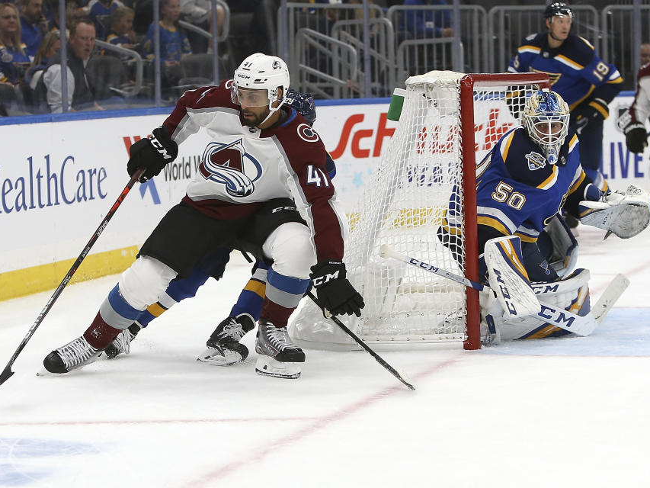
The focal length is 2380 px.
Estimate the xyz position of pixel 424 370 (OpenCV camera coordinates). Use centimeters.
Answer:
(30, 38, 714)

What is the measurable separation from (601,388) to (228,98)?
4.68 ft

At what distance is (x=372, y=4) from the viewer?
639 inches

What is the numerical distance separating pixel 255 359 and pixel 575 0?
1176 cm

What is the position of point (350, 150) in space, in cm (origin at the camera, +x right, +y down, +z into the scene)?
(16, -57, 1454)

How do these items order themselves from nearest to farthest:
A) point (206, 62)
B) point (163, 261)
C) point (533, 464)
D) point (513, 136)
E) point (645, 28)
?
point (533, 464) → point (163, 261) → point (513, 136) → point (206, 62) → point (645, 28)

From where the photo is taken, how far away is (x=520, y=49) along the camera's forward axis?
13.1 m

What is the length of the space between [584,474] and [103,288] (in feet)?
19.7

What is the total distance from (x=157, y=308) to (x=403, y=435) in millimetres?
1884

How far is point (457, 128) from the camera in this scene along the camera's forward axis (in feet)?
25.5

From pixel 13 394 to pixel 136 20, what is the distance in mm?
6552

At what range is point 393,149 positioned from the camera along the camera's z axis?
820 centimetres

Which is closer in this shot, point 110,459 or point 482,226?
point 110,459

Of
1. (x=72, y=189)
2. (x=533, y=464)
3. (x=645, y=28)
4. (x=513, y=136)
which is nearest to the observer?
(x=533, y=464)

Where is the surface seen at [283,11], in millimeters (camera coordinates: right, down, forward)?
(-258, -1455, 14897)

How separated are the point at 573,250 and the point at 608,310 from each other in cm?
26

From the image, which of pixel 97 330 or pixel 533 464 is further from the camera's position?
pixel 97 330

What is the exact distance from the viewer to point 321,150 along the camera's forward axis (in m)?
6.95

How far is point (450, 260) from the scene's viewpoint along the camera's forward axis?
314 inches

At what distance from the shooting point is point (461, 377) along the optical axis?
691 cm

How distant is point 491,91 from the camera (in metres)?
8.44

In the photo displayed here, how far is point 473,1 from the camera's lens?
18.1 metres

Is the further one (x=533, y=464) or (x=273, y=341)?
(x=273, y=341)
